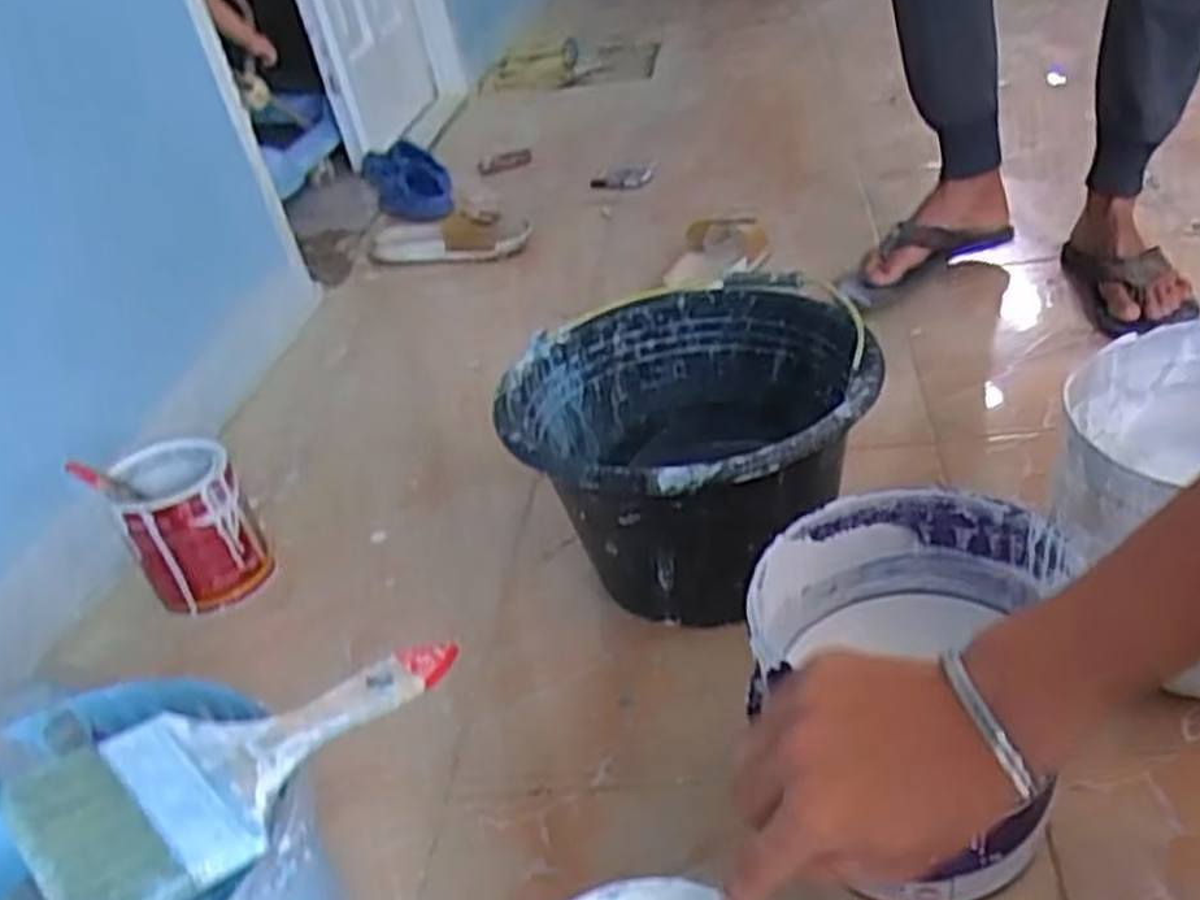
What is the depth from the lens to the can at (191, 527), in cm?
92.7
